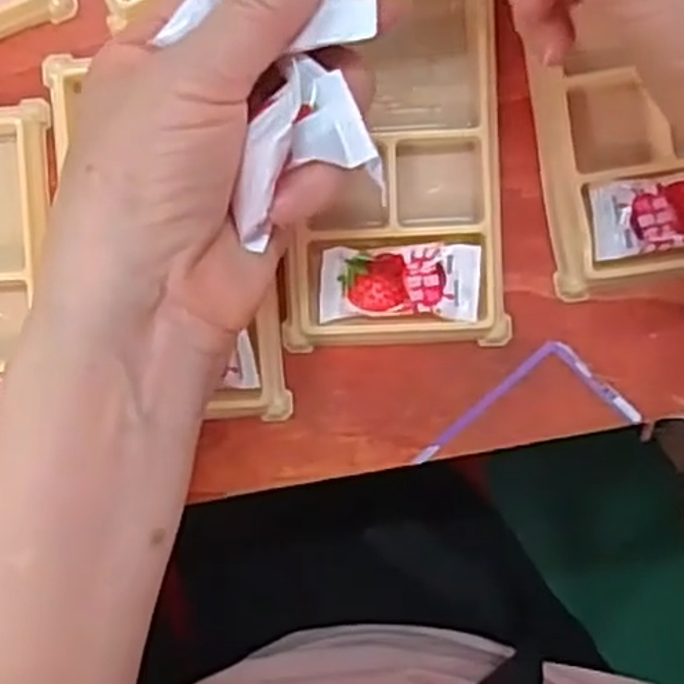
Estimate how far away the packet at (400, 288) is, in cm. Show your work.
Edges: (318, 286), (481, 285)
Actual size ≈ 5.8 cm
Size in the image = √((481 − 318)² + (286 − 285)²) = 163 px
Focal length ≈ 920 px
Depth = focal length × actual size / size in the image = 920 × 5.8 / 163 = 32.7 cm
